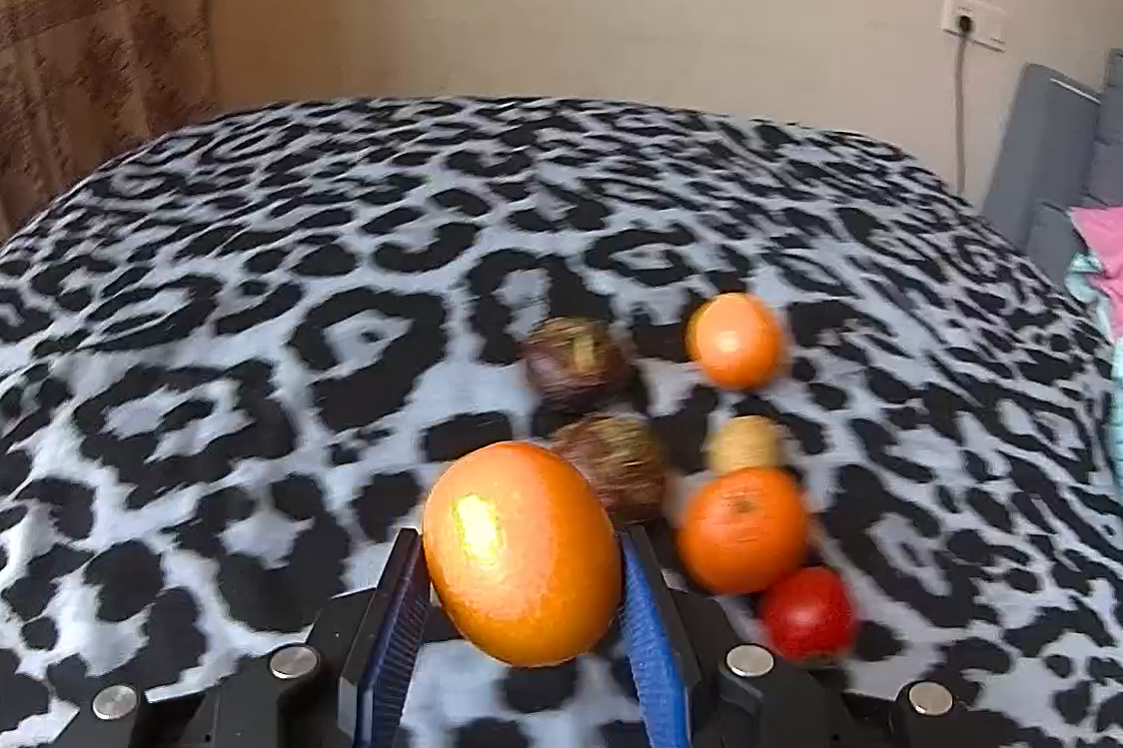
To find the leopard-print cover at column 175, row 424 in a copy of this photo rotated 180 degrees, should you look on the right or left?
right
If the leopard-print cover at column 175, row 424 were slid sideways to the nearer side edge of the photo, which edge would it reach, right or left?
left
